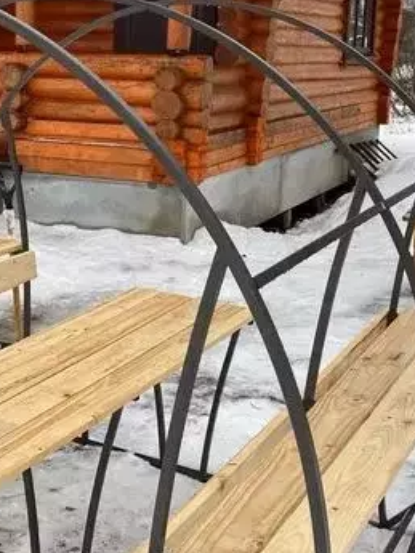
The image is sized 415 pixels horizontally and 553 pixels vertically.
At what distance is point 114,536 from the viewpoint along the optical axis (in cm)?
367

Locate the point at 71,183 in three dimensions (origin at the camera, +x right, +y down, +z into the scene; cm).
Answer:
(-131, -89, 842)

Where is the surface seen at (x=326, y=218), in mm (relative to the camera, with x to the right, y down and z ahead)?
(1494, -741, 11390)

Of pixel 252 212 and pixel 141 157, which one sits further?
pixel 252 212

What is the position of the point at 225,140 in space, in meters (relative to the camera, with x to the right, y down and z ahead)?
(0.18, -1.37, 8.86)

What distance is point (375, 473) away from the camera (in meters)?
2.76

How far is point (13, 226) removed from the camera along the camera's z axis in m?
8.46

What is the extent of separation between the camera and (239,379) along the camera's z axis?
5234 millimetres

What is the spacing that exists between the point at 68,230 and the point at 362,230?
322 cm

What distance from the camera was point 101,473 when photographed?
11.2 feet

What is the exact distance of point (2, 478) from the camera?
2509mm

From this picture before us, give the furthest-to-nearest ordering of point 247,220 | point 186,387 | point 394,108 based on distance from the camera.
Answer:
point 394,108, point 247,220, point 186,387

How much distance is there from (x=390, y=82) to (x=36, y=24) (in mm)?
7042

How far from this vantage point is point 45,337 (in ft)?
11.8

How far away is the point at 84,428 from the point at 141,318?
3.68 ft

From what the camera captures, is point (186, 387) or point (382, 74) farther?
point (382, 74)

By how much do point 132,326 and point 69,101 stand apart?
5.01 metres

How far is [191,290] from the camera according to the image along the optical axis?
22.4ft

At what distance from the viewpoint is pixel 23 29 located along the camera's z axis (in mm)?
2133

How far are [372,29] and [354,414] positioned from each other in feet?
39.7

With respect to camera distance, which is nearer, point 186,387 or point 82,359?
point 186,387

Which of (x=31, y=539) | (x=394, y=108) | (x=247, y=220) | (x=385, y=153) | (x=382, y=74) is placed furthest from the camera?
(x=394, y=108)

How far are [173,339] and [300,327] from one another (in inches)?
96.3
